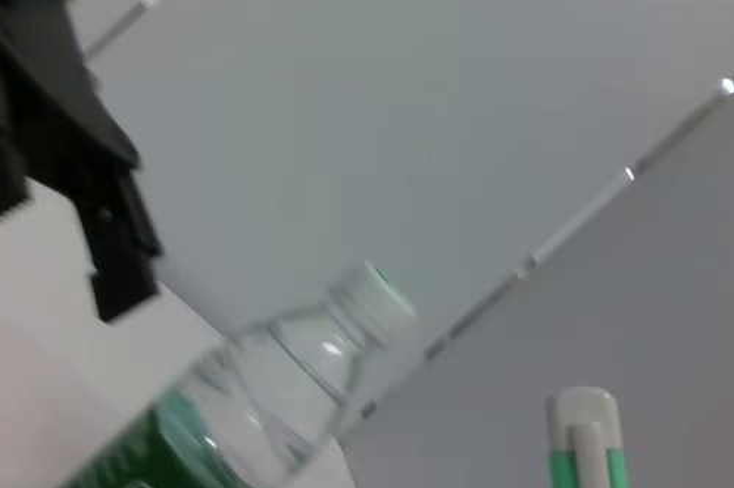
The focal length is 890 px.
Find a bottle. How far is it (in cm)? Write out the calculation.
Pixel: (258, 404)
Opposite edges: (196, 365), (296, 473)
Apparent size = sqrt((296 - 196)**2 + (473 - 365)**2) = 147 px
Physical size ~ 5.6 cm
Depth = focal length * physical size / apparent size = 890 * 5.6 / 147 = 33.9 cm
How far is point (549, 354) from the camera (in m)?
0.722
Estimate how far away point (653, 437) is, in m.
0.600
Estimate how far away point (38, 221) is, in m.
0.637
